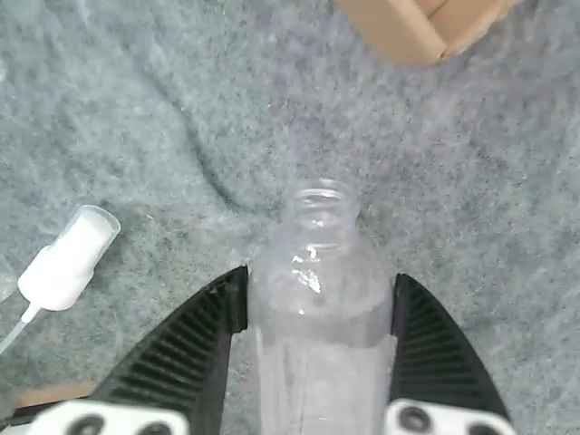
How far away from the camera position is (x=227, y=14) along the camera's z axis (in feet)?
0.527

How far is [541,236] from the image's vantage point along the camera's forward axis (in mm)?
198

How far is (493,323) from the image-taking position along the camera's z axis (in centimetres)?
20.8

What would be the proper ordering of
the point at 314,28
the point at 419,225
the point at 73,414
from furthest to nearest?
the point at 419,225 → the point at 314,28 → the point at 73,414

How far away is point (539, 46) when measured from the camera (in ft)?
0.574

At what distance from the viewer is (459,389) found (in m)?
0.084

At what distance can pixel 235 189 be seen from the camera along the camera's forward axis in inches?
7.06

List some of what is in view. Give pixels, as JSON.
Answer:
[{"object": "uncapped bottle", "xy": [317, 239]}]

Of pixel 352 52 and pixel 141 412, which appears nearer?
pixel 141 412

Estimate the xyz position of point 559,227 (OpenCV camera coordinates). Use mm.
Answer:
(126, 4, 198)

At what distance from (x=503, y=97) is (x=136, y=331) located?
0.653 ft

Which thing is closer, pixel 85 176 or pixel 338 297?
pixel 338 297

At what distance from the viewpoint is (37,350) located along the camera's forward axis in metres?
0.196

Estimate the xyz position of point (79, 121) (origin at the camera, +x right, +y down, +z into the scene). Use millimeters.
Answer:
(-89, -39, 166)

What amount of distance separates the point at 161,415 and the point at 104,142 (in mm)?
127

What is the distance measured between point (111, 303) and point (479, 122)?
0.186m

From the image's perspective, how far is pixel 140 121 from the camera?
16.7cm

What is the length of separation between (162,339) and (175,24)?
123 millimetres
